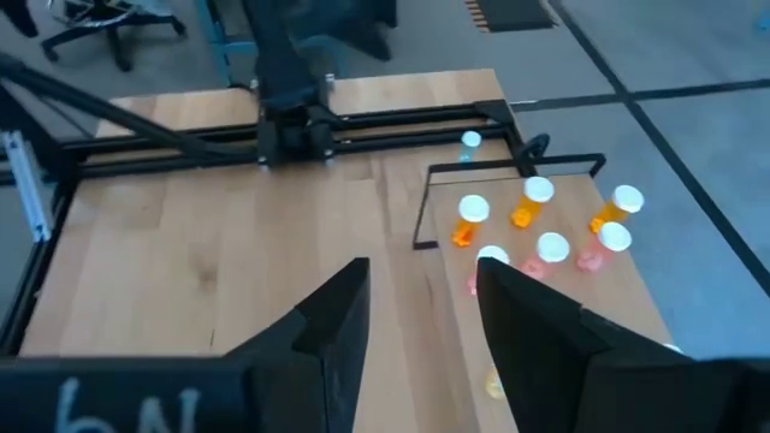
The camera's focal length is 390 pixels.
How far are the pincers' tips from the pink bottle near (610, 242)?
Options: 30.4 centimeters | 19.9 centimeters
30.4 centimeters
Report the distance the white cap near (551, 242) lies ahead of the fingertips along the gripper's heading.
Options: 32.2 centimeters | 21.4 centimeters
21.4 centimeters
Tell me the sideways distance I'd have to cover to line up with the white cap near (551, 242).
Options: 13.7 centimeters to the left | 13.7 centimeters to the right
13.7 centimeters to the right
